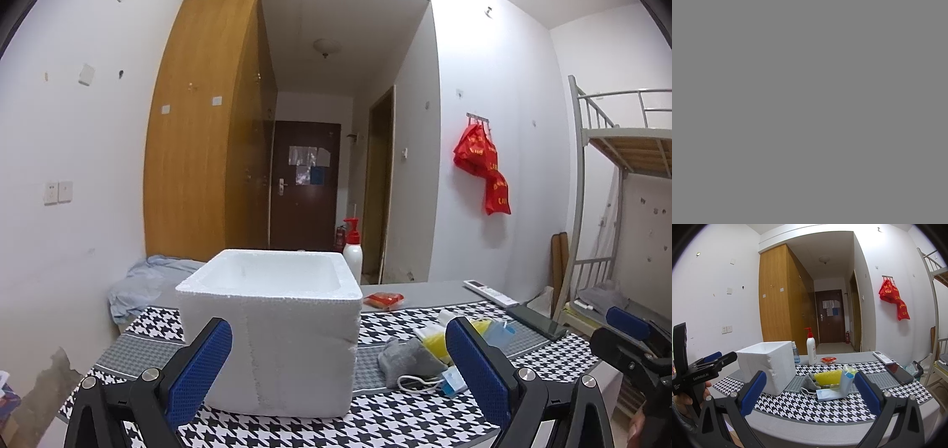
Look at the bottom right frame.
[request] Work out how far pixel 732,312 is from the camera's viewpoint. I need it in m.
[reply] ~1.116 m
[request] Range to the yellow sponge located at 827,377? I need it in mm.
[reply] ~322 mm
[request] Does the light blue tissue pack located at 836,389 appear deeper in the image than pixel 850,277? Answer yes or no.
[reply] No
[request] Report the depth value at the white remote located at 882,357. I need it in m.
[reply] ~0.480 m
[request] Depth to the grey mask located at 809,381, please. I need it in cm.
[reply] ~32.3 cm
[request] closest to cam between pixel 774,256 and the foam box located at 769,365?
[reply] The foam box located at 769,365
